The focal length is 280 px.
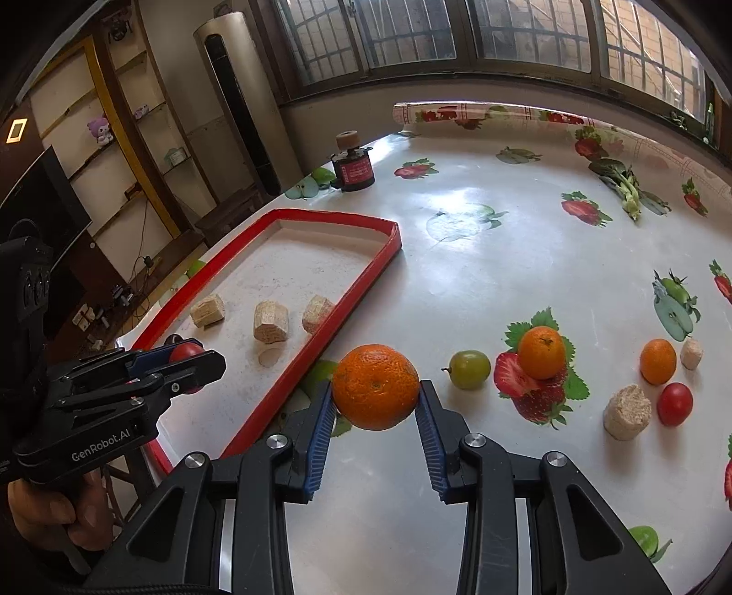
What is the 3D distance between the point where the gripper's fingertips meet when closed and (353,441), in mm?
66

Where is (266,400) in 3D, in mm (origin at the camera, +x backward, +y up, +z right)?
(-170, -56, -71)

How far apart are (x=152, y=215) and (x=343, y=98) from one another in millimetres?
1532

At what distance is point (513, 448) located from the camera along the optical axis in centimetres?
14.5

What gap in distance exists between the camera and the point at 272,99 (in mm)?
1423

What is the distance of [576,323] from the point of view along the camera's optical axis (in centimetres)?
18.6

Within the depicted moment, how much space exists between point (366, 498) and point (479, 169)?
0.451m

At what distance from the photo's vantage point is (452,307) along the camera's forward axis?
225mm

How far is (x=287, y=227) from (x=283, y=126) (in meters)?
1.813

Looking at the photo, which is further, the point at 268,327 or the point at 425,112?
the point at 425,112

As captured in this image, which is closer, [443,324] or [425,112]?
[443,324]

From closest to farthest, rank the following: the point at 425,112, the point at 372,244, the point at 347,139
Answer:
1. the point at 372,244
2. the point at 347,139
3. the point at 425,112

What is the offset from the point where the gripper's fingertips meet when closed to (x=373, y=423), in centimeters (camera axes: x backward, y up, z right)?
(2.7, -0.4, -0.1)

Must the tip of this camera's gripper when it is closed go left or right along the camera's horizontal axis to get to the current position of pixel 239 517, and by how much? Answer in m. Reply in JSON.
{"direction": "left", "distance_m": 0.030}

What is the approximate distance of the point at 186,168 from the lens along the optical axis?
146.2 centimetres

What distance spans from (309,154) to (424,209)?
1.985 metres

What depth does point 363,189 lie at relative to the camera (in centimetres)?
40.6

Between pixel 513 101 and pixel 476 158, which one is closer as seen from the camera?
pixel 476 158

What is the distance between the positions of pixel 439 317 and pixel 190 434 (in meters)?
0.237

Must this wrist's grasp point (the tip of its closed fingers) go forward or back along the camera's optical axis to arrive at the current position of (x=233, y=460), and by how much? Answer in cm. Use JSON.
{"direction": "back", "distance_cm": 6.1}

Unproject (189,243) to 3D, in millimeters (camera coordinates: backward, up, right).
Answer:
(-1547, 482, -1232)

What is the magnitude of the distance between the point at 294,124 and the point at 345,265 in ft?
6.723

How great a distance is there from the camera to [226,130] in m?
1.558

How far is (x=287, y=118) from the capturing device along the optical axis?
1.686 meters

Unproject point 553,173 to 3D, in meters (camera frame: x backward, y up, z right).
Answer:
(-0.345, 0.229, 0.291)

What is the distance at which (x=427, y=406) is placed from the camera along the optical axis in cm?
9.6

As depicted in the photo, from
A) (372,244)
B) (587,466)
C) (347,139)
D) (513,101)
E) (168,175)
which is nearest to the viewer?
(587,466)
